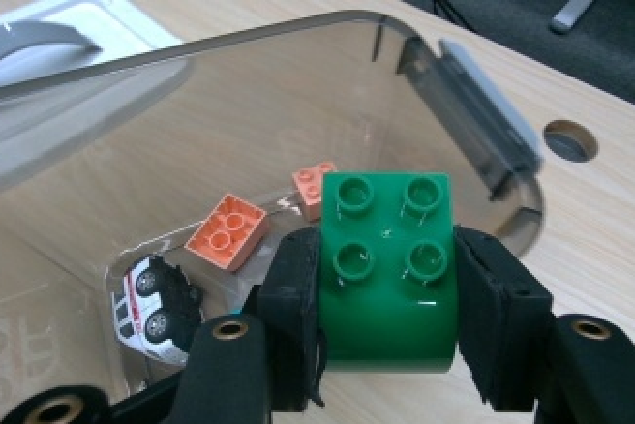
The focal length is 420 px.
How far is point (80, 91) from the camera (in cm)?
19.9
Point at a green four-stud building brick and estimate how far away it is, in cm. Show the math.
Position in the image: (386, 266)
Opposite edges: (388, 173), (388, 370)
Apparent size = 370 - 173 = 197 px
Physical size ~ 5.0 cm
Distance from the camera = focal length * physical size / apparent size = 420 * 5.0 / 197 = 10.7 cm
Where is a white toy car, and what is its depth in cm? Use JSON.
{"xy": [153, 308], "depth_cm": 22.7}
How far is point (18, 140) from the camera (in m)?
0.20
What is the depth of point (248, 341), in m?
0.07
